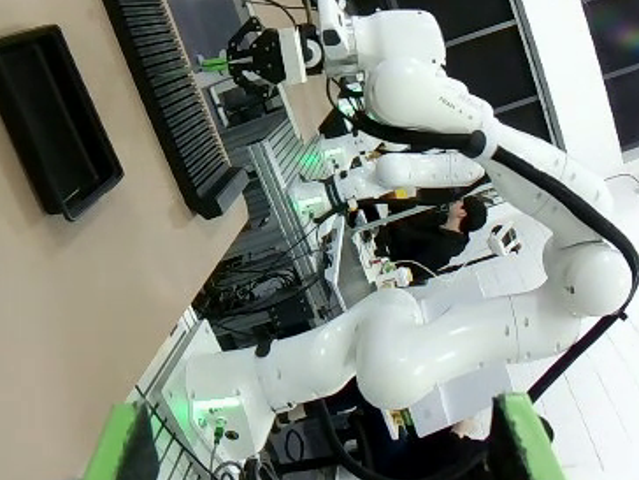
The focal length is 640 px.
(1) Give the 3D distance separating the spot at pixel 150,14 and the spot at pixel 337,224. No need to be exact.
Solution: About 1.45 meters.
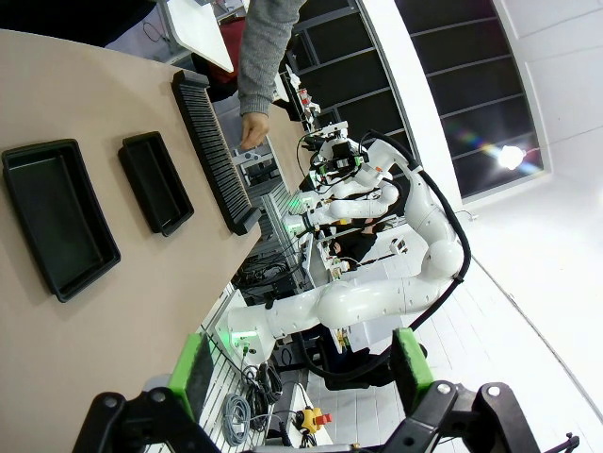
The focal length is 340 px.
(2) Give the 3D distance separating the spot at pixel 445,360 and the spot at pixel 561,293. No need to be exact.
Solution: About 1.36 meters.
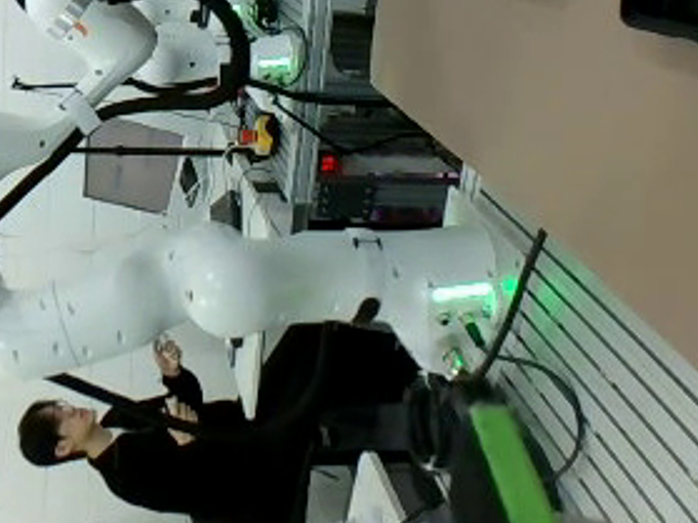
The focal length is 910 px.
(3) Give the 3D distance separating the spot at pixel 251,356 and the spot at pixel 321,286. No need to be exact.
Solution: About 1.49 meters.
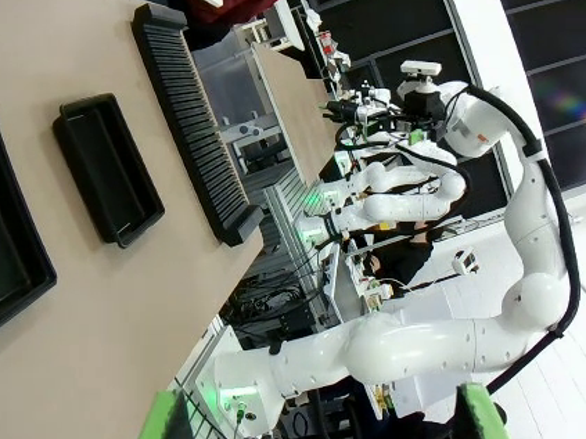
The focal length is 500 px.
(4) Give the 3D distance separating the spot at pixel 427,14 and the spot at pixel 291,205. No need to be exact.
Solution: About 3.81 meters.
